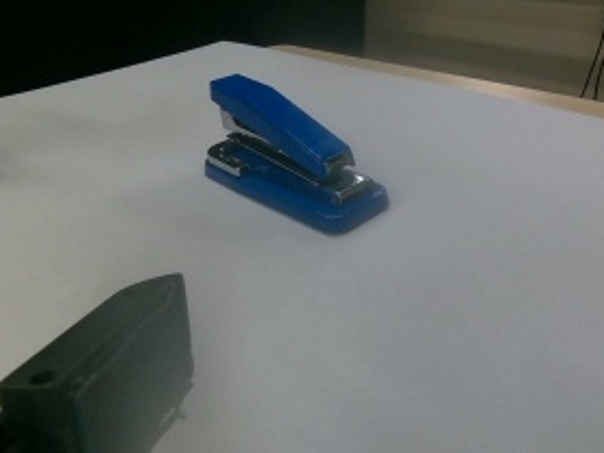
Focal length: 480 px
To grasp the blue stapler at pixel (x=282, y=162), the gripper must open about two inches.
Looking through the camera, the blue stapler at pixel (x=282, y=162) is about eleven inches away.
